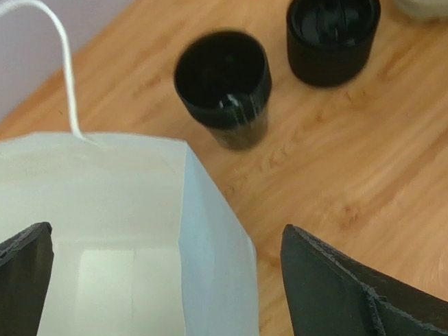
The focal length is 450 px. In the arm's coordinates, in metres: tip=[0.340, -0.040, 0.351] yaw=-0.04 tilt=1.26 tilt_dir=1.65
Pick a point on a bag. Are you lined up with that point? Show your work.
Bag: at (32, 189)
Where the gripper would land if lowered straight down: (281, 318)
Gap right in the image ≈ -0.159 m
Gap up in the image ≈ 0.084 m
Image right, in the arm's axes = (cos(yaw), sin(yaw)) = (cos(-0.04), sin(-0.04)) = (0.999, -0.040)
Image up, in the arm's axes = (-sin(yaw), cos(yaw)) = (0.040, 0.999)
Move = gap right × image right + gap up × image up = -0.159 × (0.999, -0.040) + 0.084 × (0.040, 0.999) = (-0.155, 0.090) m
Goal = tip + move = (0.340, -0.040) + (-0.155, 0.090) = (0.185, 0.050) m
Length of the move = √((-0.155)² + 0.090²) = 0.179 m
Lined up (within 0.02 m)? 0.179 ≥ 0.02, so no
